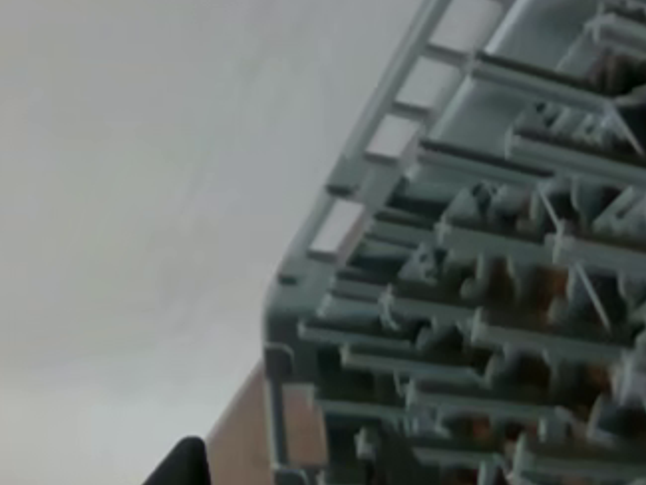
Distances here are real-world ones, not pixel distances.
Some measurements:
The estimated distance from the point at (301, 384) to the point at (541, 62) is 26.2 centimeters.
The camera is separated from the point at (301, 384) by 46.2 centimeters.
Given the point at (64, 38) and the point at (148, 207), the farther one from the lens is the point at (148, 207).
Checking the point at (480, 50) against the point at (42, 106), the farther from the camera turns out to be the point at (42, 106).
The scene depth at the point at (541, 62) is 34.8 centimeters.
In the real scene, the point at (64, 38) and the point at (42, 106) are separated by 6.5 centimeters, point to point.
